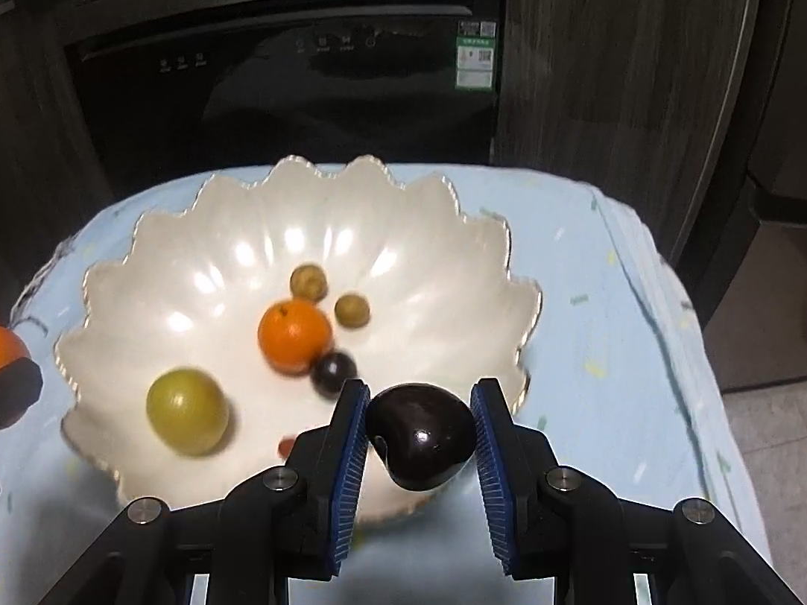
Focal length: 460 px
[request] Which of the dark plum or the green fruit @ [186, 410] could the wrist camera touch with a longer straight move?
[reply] The green fruit.
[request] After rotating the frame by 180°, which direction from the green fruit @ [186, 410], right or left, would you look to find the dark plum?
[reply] Left.
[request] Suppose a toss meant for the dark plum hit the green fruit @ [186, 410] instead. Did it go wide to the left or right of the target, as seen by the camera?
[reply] Left.
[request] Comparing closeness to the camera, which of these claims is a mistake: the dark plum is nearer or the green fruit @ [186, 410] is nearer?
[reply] The green fruit is nearer.
